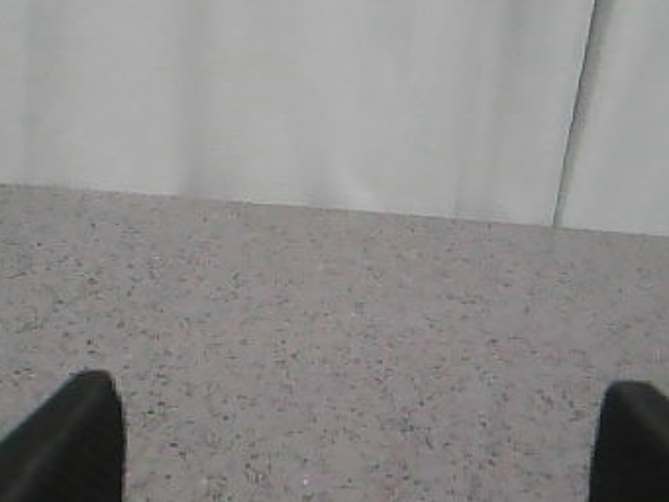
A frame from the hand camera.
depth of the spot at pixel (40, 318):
0.483 meters
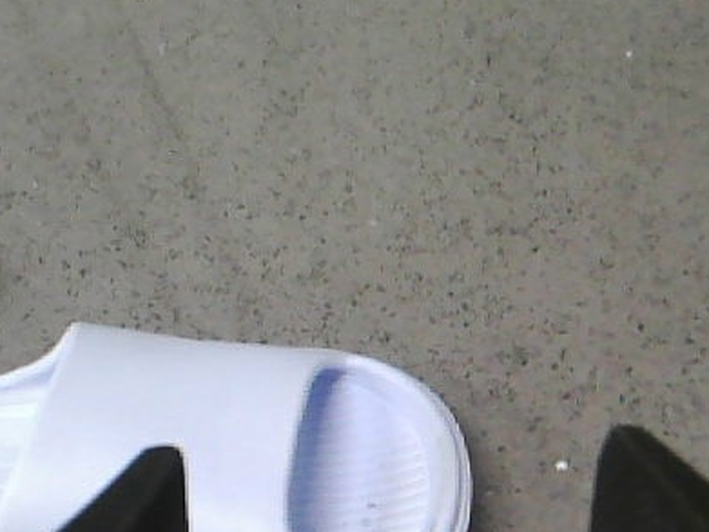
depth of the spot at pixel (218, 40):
0.503 meters
